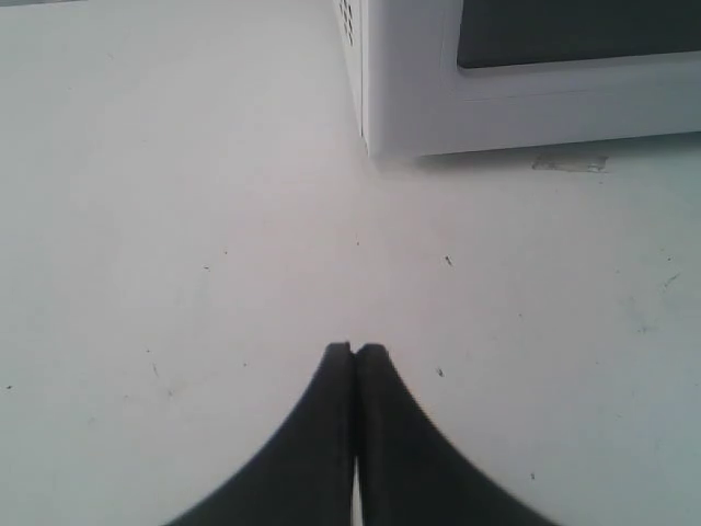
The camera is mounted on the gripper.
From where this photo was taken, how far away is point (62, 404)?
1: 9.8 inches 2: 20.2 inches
1
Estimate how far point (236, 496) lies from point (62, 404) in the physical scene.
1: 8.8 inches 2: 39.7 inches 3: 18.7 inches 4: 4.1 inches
1
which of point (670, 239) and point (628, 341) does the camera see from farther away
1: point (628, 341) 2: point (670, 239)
2
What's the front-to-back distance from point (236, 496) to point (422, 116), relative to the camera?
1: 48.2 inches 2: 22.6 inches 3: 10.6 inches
3
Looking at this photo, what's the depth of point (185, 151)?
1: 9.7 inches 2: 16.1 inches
2
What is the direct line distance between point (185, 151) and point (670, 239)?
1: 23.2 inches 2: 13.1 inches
2
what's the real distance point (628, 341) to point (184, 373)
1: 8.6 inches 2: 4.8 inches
1
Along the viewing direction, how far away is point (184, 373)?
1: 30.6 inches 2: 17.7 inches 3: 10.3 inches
3
